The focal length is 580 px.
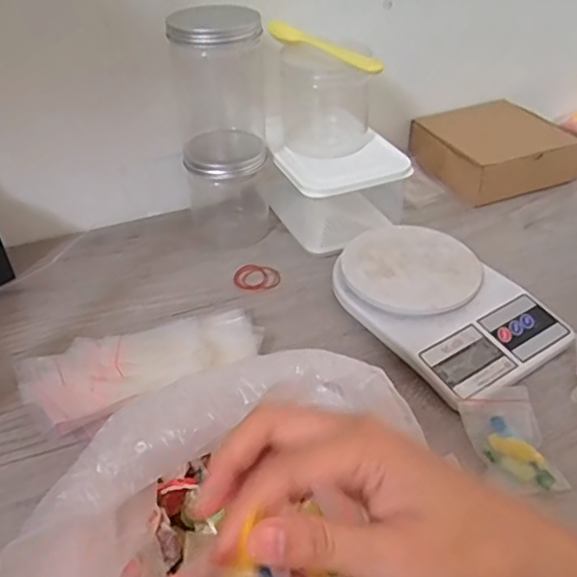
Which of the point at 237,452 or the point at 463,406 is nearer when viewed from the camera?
the point at 237,452

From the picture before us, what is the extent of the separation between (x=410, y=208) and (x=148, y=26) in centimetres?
35.5

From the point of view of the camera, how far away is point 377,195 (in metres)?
0.710

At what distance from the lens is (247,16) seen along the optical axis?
553 millimetres

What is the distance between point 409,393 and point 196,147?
33.4cm

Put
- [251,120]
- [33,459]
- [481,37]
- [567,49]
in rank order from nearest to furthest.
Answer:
[33,459] < [251,120] < [567,49] < [481,37]

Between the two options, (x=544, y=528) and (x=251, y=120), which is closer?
(x=544, y=528)

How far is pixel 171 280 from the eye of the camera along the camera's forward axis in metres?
0.621

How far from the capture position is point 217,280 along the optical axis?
0.620 metres

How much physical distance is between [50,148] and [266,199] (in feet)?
0.819

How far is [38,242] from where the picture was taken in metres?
0.683

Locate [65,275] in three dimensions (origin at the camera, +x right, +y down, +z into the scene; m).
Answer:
(-0.242, -0.015, 0.633)

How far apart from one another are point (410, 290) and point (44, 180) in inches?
16.68

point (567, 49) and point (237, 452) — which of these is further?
point (567, 49)

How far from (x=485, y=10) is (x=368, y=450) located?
4.323 ft

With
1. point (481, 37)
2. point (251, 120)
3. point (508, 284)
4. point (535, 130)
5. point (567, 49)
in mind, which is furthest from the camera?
point (481, 37)

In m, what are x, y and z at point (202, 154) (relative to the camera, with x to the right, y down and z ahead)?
(-0.091, -0.142, 0.617)

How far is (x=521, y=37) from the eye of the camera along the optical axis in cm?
124.3

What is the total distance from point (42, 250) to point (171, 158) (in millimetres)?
186

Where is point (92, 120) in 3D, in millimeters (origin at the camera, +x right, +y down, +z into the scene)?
(-218, -187, 648)

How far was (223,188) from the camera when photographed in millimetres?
622

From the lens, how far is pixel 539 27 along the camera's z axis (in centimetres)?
119.5

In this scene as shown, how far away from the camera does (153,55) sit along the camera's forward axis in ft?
2.045
